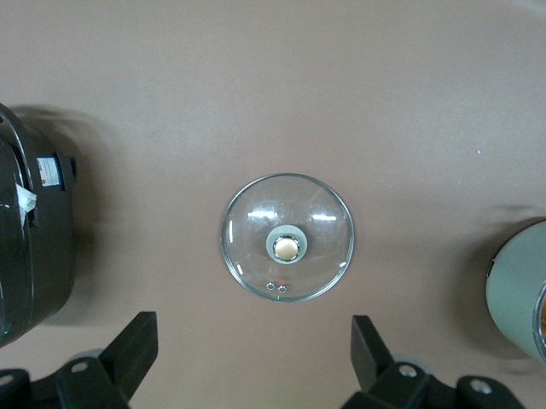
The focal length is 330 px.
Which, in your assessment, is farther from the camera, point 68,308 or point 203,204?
point 68,308

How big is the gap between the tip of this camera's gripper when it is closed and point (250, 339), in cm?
51.2

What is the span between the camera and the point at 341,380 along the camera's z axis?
0.641m

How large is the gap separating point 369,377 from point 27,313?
1.811ft

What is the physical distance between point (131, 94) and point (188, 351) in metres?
0.496

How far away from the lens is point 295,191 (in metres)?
0.591

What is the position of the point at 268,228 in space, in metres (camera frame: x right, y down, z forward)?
(-0.013, 0.037, 0.599)

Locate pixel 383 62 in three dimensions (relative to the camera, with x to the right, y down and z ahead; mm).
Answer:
(182, -247, 556)

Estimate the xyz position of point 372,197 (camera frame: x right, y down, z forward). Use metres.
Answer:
(0.172, -0.020, 0.589)

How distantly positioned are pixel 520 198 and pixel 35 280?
805 millimetres

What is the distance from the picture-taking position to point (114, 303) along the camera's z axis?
640 millimetres

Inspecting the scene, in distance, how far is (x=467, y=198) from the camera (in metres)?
0.582

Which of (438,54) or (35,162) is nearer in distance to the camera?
(35,162)

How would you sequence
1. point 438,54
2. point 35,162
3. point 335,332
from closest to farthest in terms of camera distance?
point 35,162 → point 438,54 → point 335,332

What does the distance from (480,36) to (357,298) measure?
498 mm

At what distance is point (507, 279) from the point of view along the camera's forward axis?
0.530 metres

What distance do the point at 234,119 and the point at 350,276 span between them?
0.353 m

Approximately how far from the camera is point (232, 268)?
0.613 meters

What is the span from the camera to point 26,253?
469 mm

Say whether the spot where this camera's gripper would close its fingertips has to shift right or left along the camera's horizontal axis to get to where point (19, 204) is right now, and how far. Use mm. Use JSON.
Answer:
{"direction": "left", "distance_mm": 346}

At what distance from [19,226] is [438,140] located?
666mm

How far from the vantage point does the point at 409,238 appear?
0.597 m

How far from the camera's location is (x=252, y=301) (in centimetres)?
62.6

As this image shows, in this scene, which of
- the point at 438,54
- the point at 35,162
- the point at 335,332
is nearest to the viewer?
the point at 35,162

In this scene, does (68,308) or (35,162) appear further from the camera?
(68,308)

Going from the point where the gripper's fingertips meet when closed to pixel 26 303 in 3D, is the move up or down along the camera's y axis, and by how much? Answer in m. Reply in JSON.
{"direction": "down", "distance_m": 0.078}

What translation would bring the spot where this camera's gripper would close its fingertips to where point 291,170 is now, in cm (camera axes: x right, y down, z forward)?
(3.8, -12.9, 42.4)
